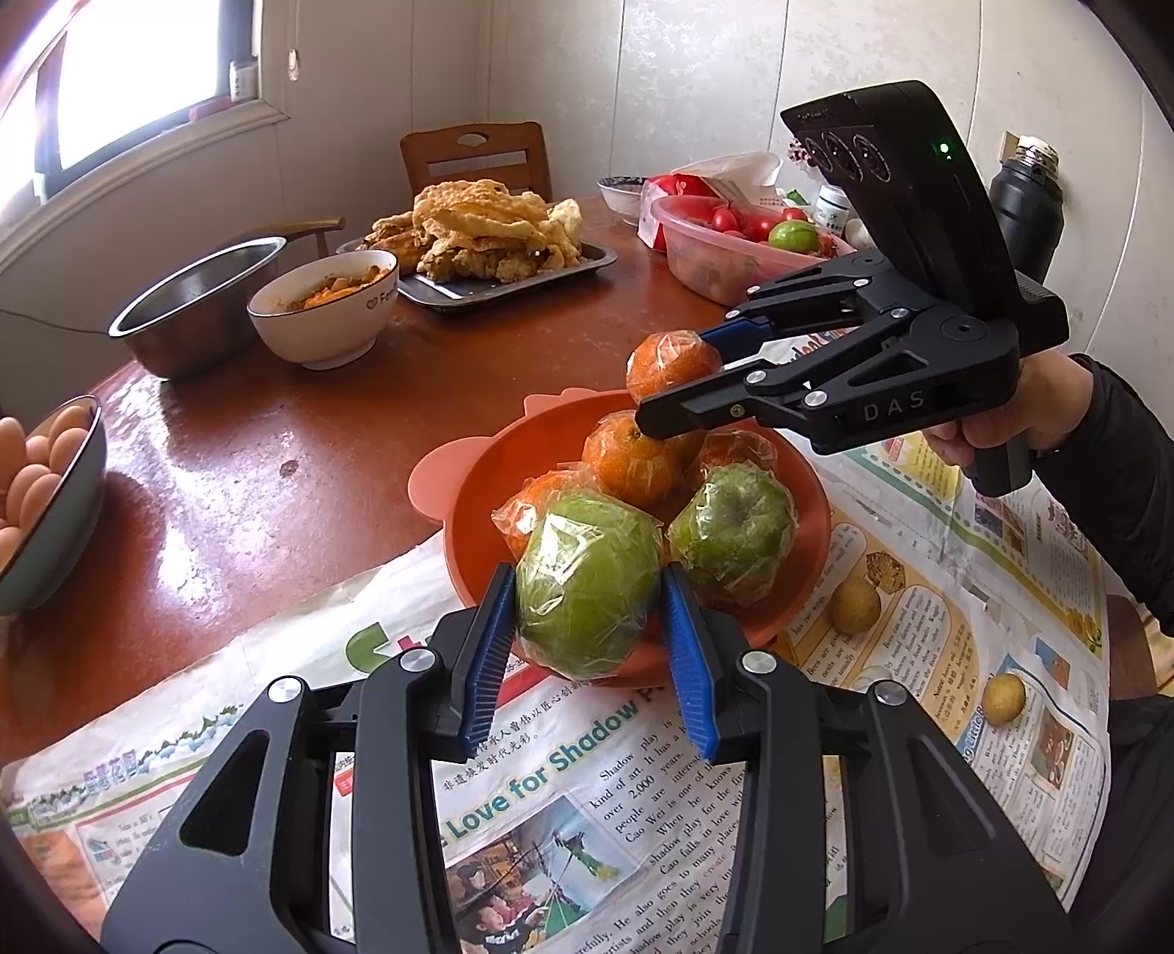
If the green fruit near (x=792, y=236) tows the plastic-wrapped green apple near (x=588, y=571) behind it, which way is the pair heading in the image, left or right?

right

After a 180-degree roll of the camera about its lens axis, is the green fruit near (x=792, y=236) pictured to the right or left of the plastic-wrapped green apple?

left

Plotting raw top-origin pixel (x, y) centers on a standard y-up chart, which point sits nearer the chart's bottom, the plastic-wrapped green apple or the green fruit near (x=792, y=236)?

the green fruit

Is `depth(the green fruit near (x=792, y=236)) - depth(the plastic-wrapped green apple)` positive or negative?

positive

